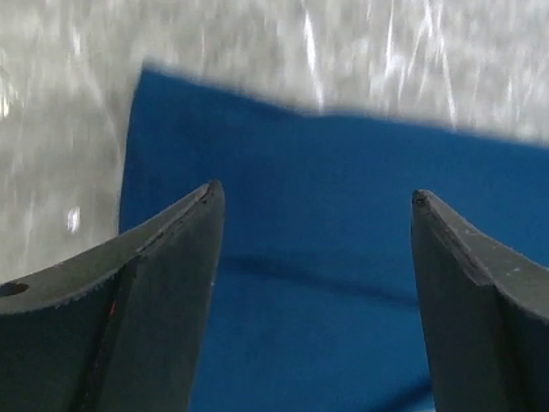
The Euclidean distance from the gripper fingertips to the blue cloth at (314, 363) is 21.1 centimeters.
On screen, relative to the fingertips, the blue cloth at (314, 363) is lower.
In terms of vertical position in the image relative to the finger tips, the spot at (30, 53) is further up.
